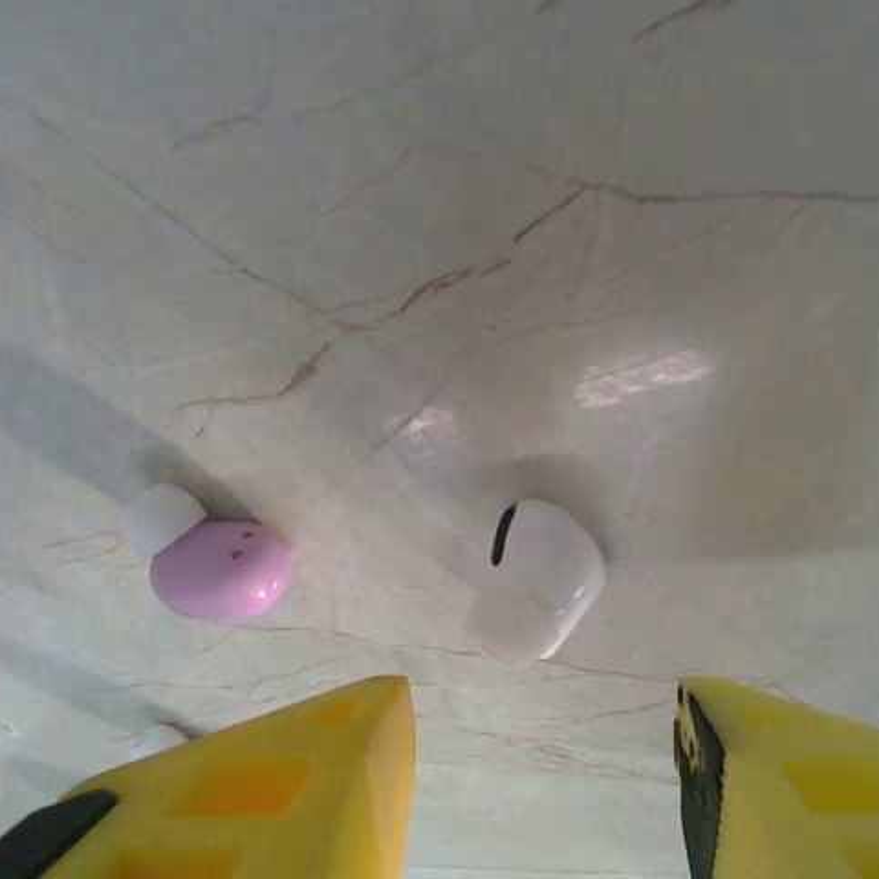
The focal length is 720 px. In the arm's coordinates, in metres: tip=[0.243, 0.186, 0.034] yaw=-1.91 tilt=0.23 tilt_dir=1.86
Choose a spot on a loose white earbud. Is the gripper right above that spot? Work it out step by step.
Loose white earbud: pixel (537, 577)
Going straight down, the gripper lands at: (560, 629)
Gap right in the picture ≈ -0.004 m
Gap up in the picture ≈ 0.008 m
Picture right, in the arm's axes = (cos(yaw), sin(yaw)) = (cos(-1.91), sin(-1.91)) = (-0.333, -0.943)
Picture up, in the arm's axes = (-sin(yaw), cos(yaw)) = (0.943, -0.333)
Move = gap right * picture right + gap up * picture up = -0.004 * (-0.333, -0.943) + 0.008 * (0.943, -0.333) = (0.009, 0.001) m
New position = tip + move = (0.243, 0.186) + (0.009, 0.001) = (0.252, 0.187) m
Length of the move = sqrt(0.009^2 + 0.001^2) = 0.009 m
Lined up (within 0.02 m)? 0.009 < 0.02, so yes
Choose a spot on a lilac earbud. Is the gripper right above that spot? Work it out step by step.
Lilac earbud: pixel (217, 566)
Going straight down, the gripper lands at: (560, 629)
Gap right in the picture ≈ -0.052 m
Gap up in the picture ≈ 0.006 m
Picture right, in the arm's axes = (cos(yaw), sin(yaw)) = (cos(-1.91), sin(-1.91)) = (-0.333, -0.943)
Picture up, in the arm's axes = (-sin(yaw), cos(yaw)) = (0.943, -0.333)
Move = gap right * picture right + gap up * picture up = -0.052 * (-0.333, -0.943) + 0.006 * (0.943, -0.333) = (0.023, 0.047) m
New position = tip + move = (0.243, 0.186) + (0.023, 0.047) = (0.266, 0.233) m
Length of the move = sqrt(0.023^2 + 0.047^2) = 0.052 m
Lined up (within 0.02 m)? 0.052 >= 0.02, so no
